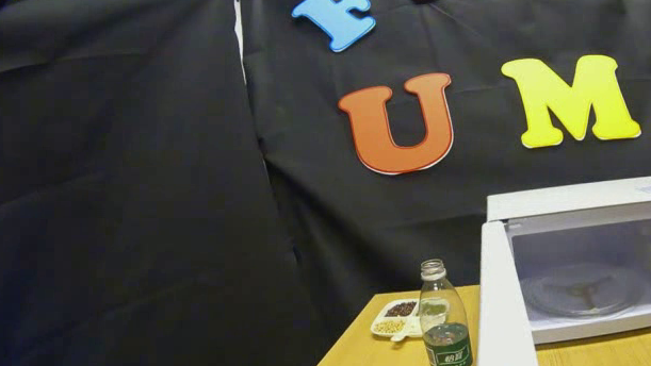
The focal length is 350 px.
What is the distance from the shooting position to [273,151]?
37.62 inches

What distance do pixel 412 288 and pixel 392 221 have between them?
0.700 feet

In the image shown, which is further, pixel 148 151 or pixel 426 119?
pixel 426 119

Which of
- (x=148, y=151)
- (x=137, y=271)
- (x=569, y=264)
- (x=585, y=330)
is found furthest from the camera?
(x=148, y=151)

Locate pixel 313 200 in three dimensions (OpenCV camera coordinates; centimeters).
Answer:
(-3.2, 5.4, 94.3)

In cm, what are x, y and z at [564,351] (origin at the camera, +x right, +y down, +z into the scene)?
(34.4, 26.8, 34.6)

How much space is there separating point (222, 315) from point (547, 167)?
2.965 ft

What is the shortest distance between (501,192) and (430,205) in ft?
0.614

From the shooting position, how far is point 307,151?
0.946m

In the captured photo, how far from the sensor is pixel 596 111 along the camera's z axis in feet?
2.222

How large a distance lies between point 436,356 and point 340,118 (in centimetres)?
74.6

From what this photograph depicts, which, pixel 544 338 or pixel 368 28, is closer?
pixel 544 338

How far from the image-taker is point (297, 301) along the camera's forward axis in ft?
2.899

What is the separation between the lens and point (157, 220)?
0.684 metres

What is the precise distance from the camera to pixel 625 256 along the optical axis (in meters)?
0.458

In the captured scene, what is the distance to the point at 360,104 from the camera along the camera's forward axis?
0.922 metres

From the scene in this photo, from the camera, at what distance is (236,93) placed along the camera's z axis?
2.996 feet

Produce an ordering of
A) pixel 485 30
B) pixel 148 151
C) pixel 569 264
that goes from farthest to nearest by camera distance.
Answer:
1. pixel 485 30
2. pixel 148 151
3. pixel 569 264

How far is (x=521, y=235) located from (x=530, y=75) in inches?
24.82

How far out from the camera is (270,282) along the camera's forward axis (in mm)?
846

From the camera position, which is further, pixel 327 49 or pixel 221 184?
pixel 327 49

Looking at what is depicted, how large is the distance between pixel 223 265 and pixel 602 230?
84.0 centimetres

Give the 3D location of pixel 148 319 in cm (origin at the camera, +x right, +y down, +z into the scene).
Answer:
(-39.4, 28.6, 60.2)
